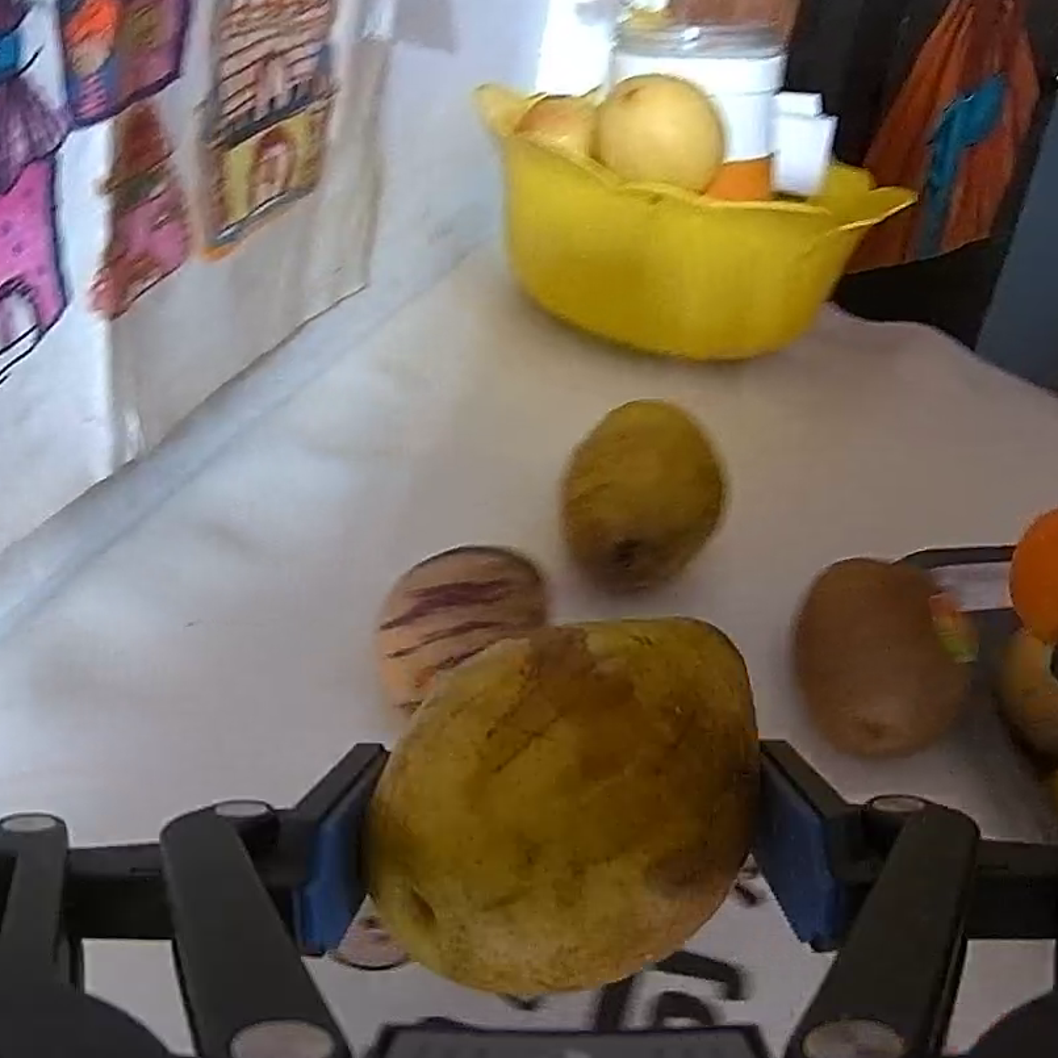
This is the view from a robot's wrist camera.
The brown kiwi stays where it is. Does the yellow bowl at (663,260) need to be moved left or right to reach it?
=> right
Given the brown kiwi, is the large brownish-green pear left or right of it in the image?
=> left
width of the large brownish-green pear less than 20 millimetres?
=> no
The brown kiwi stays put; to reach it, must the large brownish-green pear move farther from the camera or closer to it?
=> farther
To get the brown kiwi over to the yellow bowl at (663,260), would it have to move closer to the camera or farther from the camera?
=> farther
